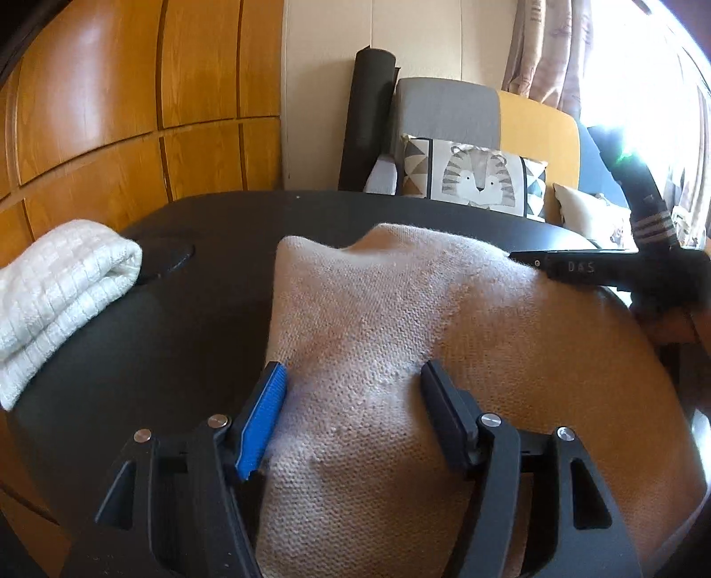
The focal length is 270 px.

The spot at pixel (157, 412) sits 12.8 cm from the camera.
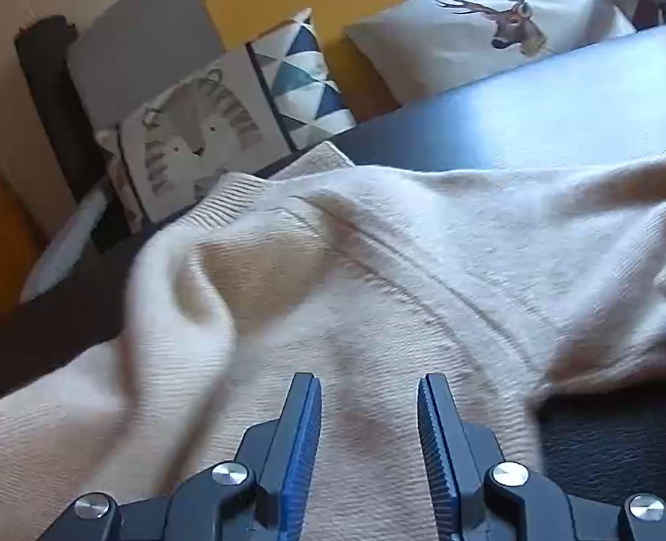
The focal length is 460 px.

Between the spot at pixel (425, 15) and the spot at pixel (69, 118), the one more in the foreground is the spot at pixel (425, 15).
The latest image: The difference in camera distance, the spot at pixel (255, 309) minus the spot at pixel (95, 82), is -66.3 cm.
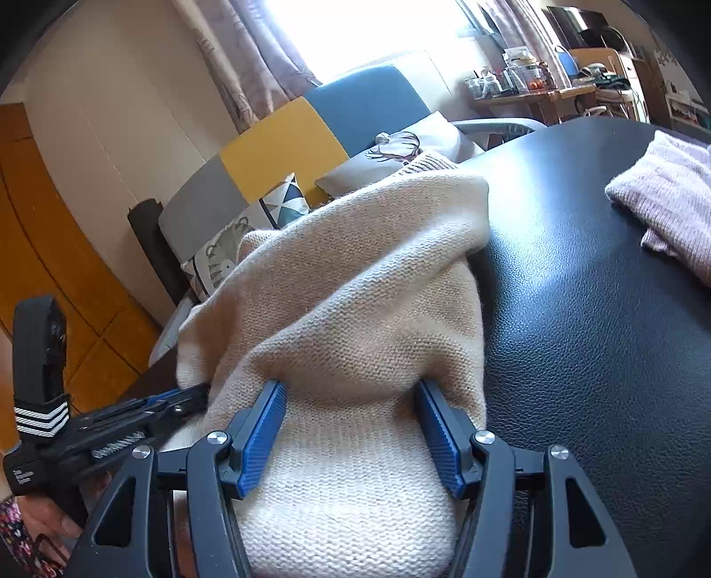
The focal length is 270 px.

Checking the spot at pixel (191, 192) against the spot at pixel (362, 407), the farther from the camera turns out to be the spot at pixel (191, 192).
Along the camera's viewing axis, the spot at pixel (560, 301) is 15.8 cm out.
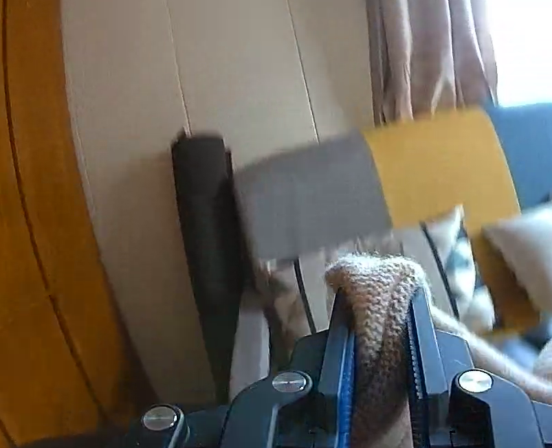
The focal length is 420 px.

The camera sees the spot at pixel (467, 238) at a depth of 98.6 cm.
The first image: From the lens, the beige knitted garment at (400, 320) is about 13.1 cm away.
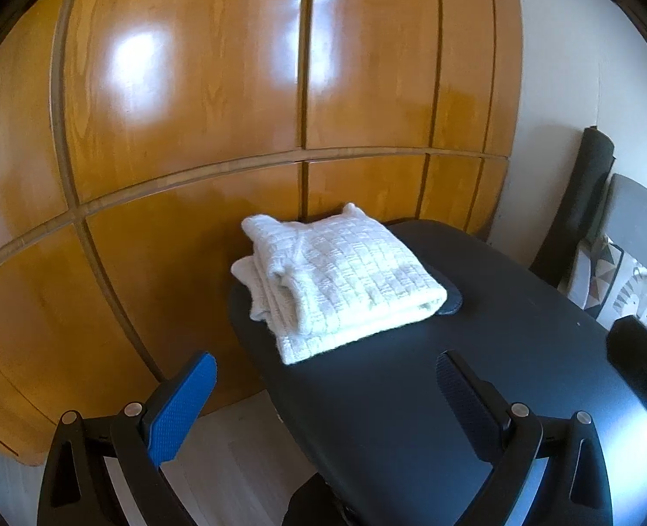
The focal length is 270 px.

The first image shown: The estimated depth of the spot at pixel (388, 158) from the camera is 84.1 cm.
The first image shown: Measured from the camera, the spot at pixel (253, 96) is 74.5 cm away.
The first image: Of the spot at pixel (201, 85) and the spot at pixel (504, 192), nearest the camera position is the spot at pixel (201, 85).
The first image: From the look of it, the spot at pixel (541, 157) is 71.6 cm from the camera.
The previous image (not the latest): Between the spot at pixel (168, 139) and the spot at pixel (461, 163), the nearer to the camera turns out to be the spot at pixel (461, 163).
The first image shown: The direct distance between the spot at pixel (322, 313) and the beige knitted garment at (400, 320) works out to 3.8 cm.
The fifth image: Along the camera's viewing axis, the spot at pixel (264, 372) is 29.7 cm out.
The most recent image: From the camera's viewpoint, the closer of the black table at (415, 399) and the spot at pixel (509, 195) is the black table at (415, 399).
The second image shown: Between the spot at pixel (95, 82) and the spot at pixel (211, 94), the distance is 34.8 cm.
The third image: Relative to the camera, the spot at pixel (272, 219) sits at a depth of 81.5 cm.
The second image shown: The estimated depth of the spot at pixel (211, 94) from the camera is 80.9 cm.
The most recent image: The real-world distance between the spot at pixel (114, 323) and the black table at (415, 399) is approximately 50.3 cm.
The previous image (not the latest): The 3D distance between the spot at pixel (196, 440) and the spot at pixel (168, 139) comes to 126.6 cm.
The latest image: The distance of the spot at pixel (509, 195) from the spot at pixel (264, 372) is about 130.0 cm.
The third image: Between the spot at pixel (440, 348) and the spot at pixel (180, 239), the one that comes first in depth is the spot at pixel (440, 348).
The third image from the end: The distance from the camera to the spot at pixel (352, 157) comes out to 82.1 cm.
